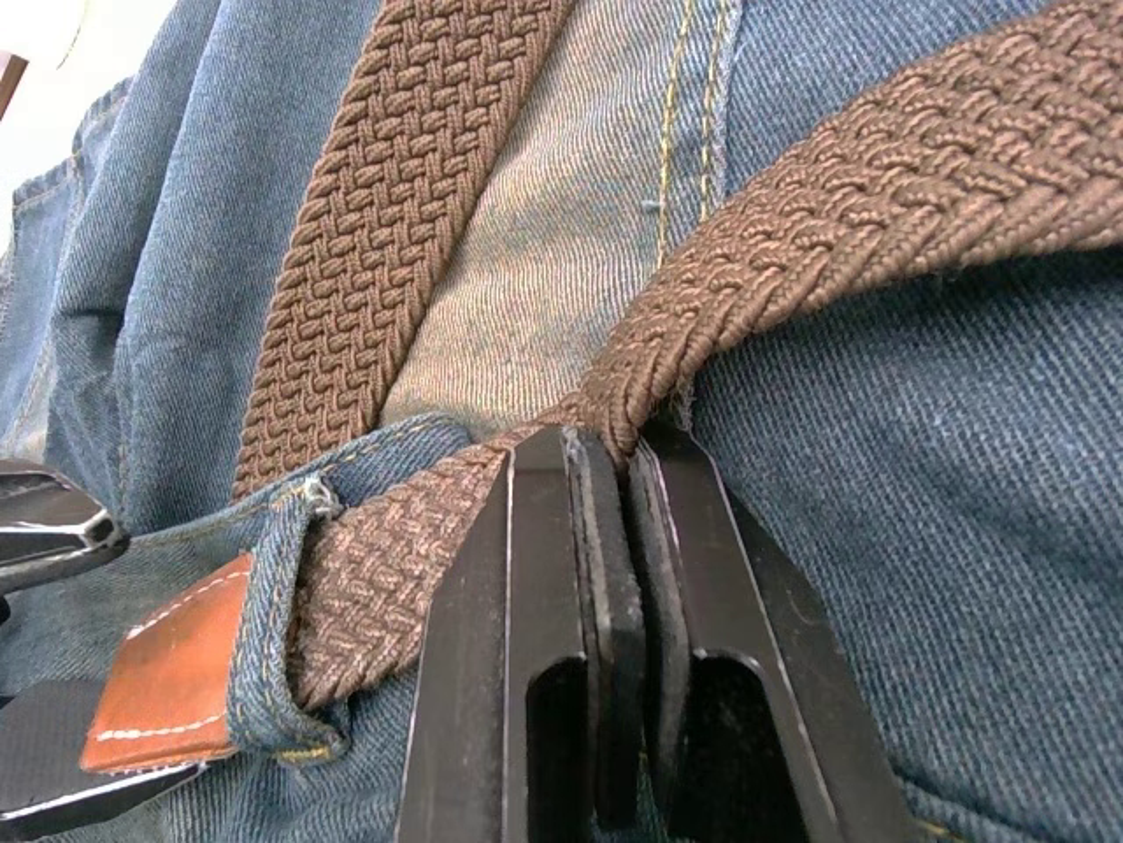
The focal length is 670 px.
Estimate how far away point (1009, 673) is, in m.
0.070
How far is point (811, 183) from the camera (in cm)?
7.5
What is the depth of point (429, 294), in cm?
13.7
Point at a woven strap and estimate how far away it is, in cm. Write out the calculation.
Pixel: (446, 69)
Endpoints: (303, 202), (445, 268)
Span in the image = √((445 - 303)² + (268 - 202)²) = 157 px
True span ≈ 3.4 cm
Distance = focal length × true span / span in the image = 670 × 3.4 / 157 = 14.5 cm
